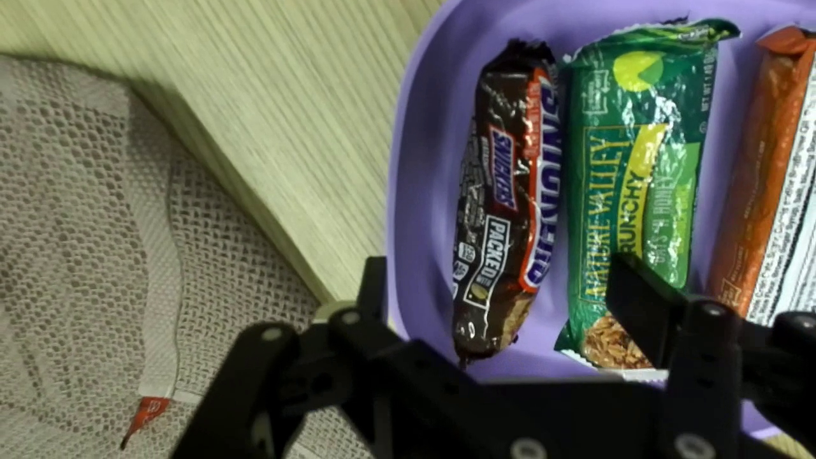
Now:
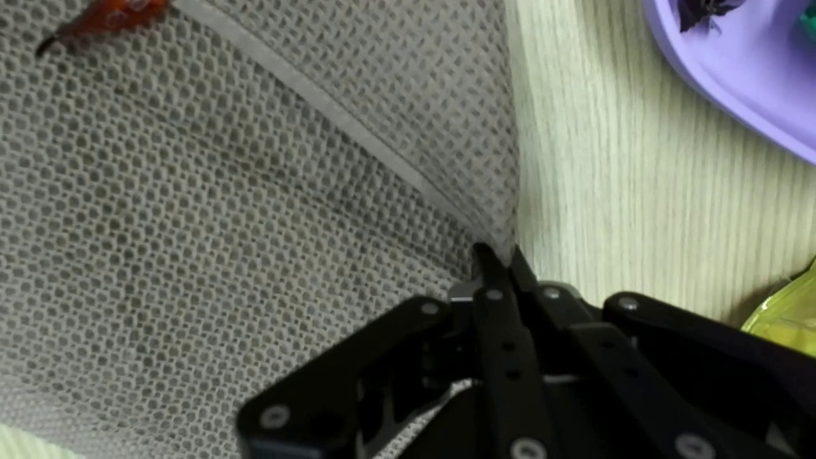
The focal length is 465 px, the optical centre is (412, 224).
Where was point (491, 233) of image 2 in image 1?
out of view
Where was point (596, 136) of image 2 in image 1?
hidden
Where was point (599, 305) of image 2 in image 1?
out of view
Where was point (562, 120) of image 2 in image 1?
hidden
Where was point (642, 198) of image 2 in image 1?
hidden
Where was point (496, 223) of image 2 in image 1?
out of view
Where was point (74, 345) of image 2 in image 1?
out of view
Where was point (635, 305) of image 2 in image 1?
on the gripper
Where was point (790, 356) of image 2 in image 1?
on the gripper
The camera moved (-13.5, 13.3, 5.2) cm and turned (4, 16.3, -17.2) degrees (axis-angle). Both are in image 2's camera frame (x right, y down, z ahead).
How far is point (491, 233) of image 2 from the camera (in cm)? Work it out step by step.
In image 1: out of view, so can't triangulate
Depth: about 15.6 cm
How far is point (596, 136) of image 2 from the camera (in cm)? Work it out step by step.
In image 1: hidden, so can't triangulate
Depth: about 17.3 cm
